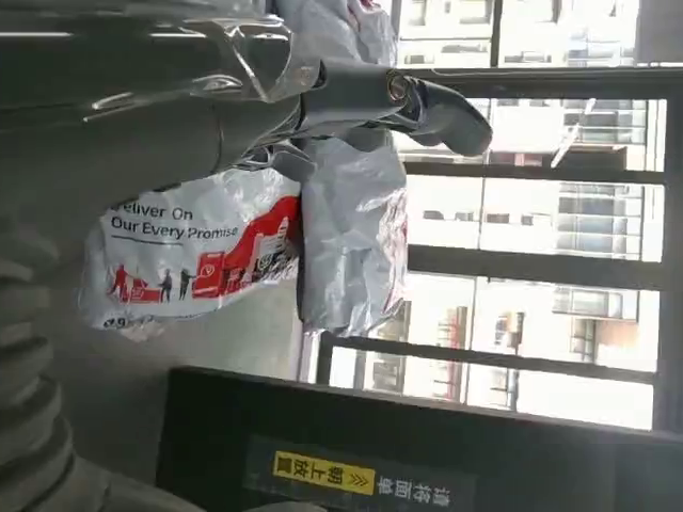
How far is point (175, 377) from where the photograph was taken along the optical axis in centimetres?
42.1

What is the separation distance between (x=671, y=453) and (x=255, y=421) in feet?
1.070

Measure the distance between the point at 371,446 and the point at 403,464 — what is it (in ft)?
0.097

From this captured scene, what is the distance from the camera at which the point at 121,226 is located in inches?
9.80

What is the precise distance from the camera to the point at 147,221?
25.0 centimetres

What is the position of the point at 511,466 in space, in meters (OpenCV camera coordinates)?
(0.133, 0.164, 0.351)

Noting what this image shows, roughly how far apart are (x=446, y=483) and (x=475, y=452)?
3.5cm

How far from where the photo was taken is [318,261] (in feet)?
1.037

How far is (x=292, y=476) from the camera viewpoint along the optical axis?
0.389m

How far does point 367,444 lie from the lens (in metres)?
0.384

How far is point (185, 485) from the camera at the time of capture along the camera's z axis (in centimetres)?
40.7

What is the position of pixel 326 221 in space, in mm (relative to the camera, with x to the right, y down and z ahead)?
(-10, -24, 320)

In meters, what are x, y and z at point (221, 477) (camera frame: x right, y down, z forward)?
(-0.102, 0.190, 0.399)

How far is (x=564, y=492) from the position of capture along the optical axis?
33.8 centimetres

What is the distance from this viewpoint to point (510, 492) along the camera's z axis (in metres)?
0.348
